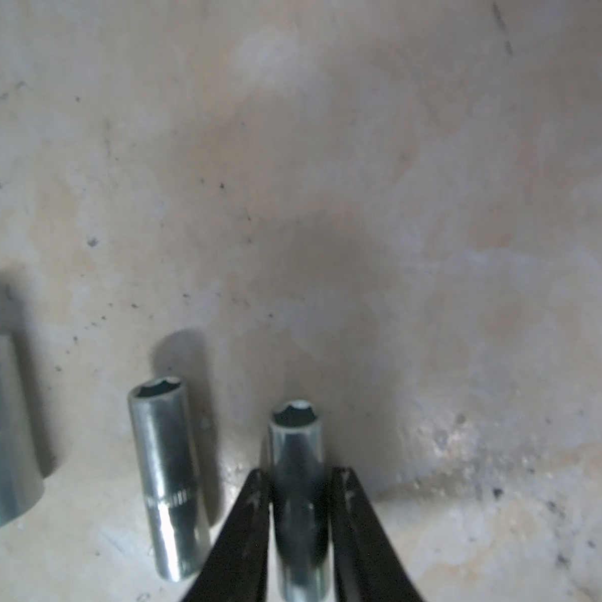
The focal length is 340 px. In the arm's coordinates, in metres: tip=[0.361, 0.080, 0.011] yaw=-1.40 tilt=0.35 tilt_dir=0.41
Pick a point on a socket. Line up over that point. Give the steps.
Socket: pixel (297, 444)
Where the gripper would land: (290, 488)
Offset right in the picture ≈ 0.002 m
Offset up in the picture ≈ 0.018 m
Picture right, in the arm's axes = (cos(yaw), sin(yaw)) = (cos(-1.40), sin(-1.40)) = (0.170, -0.985)
Picture up, in the arm's axes = (-sin(yaw), cos(yaw)) = (0.985, 0.170)
Move = offset right · picture right + offset up · picture up = 0.002 · (0.170, -0.985) + 0.018 · (0.985, 0.170) = (0.018, 0.001) m
Goal = tip + move = (0.361, 0.080) + (0.018, 0.001) = (0.379, 0.081) m
Length of the move = √(0.018² + 0.001²) = 0.018 m
Lined up to begin with (within 0.02 m)? 0.018 < 0.02, so yes
